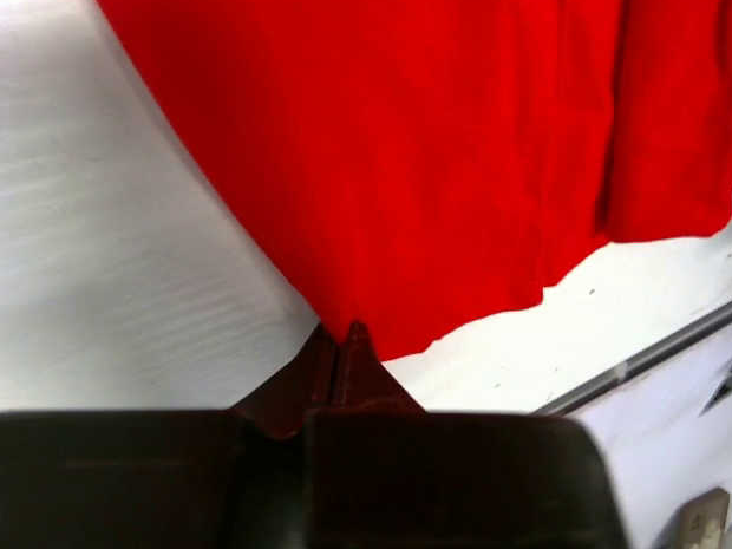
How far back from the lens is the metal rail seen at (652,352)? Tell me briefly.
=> 274 mm.
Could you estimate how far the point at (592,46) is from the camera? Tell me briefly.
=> Its depth is about 140 mm.
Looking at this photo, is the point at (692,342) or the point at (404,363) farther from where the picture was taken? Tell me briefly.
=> It's the point at (692,342).
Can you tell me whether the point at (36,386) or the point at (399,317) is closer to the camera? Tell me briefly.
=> Pretty sure it's the point at (36,386).
